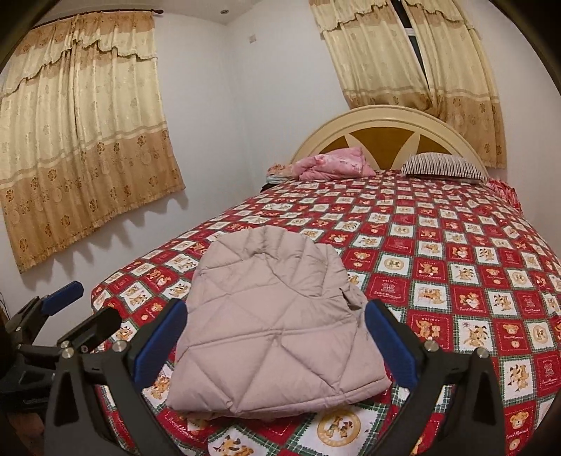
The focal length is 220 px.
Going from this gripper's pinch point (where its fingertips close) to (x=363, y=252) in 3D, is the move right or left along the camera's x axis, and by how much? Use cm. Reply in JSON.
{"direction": "right", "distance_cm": 21.1}

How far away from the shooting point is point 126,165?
118.6 cm

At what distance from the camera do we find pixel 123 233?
1.293m

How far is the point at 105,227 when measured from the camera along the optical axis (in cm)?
116.0

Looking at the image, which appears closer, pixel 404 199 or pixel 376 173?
pixel 404 199

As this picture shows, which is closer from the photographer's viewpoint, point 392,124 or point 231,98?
point 392,124

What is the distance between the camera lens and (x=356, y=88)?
1382 mm

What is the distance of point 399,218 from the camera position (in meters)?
0.623

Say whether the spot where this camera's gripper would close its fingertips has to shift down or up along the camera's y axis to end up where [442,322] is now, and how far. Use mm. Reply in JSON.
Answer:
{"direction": "down", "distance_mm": 90}

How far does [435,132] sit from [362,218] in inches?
48.17

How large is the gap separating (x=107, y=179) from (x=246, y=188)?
1628mm

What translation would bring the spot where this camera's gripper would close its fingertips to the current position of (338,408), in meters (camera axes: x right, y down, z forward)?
(0.071, 0.152, 0.055)

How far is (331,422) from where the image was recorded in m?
0.170

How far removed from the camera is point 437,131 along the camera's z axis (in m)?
1.097

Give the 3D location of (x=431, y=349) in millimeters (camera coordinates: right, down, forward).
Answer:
(68, 47, 67)

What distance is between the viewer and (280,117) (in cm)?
181.0

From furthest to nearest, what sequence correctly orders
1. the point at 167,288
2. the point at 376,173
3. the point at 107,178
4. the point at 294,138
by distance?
the point at 294,138
the point at 376,173
the point at 107,178
the point at 167,288

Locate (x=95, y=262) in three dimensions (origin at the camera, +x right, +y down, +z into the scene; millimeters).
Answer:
(-1236, 143, 1103)

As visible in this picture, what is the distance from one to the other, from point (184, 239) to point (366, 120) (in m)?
1.570

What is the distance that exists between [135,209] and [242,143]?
1424 mm

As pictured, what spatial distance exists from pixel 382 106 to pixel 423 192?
90.7 centimetres

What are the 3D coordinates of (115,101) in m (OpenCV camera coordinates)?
(-1.134, -0.995, 0.964)

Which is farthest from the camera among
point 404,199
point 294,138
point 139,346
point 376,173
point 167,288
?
point 294,138

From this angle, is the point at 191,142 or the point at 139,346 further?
the point at 191,142

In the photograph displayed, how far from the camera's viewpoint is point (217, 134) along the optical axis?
1.964 m

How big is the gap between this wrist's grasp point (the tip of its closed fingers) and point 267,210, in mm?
865

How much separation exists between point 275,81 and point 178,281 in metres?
2.027
